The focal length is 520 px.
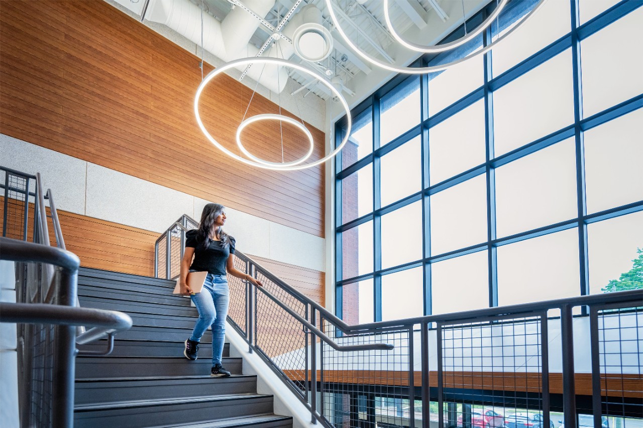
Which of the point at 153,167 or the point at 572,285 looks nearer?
the point at 572,285

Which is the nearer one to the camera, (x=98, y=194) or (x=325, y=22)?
(x=98, y=194)

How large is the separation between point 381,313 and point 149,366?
6.40 metres

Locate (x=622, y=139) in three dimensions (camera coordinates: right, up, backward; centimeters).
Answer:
(383, 95, -658)

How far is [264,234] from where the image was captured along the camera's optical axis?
9.98m

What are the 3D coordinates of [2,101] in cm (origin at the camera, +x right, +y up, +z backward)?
(-416, 147, -674)

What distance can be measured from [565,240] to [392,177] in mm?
3721

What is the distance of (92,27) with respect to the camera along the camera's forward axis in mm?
7863

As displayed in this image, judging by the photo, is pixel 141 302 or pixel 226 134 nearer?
pixel 141 302

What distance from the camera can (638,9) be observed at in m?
6.62

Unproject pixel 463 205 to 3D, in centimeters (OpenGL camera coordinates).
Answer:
(235, 13, -852)

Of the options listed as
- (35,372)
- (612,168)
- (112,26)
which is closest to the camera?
(35,372)

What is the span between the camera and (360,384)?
12.0 ft

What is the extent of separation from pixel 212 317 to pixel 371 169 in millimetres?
7062

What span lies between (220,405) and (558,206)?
5.46 metres

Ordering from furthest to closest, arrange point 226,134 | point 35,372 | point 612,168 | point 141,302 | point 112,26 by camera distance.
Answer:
1. point 226,134
2. point 112,26
3. point 612,168
4. point 141,302
5. point 35,372

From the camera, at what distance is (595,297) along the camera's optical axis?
243cm

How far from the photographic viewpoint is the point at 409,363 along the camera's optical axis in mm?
3299

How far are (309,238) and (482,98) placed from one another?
14.8 feet

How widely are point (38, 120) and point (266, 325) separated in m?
4.20

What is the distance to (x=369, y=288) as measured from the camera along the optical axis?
10.3 meters

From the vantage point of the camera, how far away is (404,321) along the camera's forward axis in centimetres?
339

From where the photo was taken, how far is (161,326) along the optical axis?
4.69 meters
